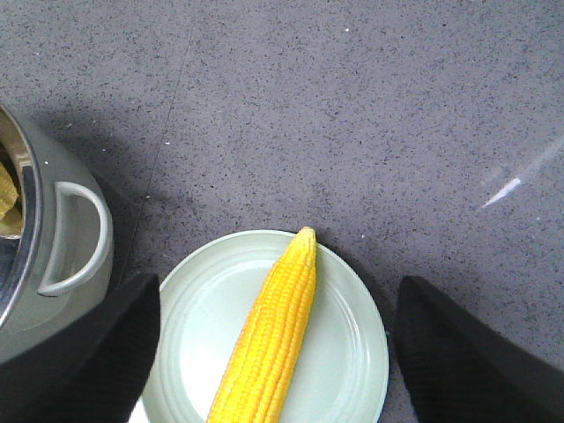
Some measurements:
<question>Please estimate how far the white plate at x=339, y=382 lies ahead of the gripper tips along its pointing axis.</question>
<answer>17.3 cm or so.</answer>
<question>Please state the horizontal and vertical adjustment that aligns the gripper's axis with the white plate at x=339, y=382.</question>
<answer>You'd move 4.9 cm to the right and 19.5 cm down.</answer>
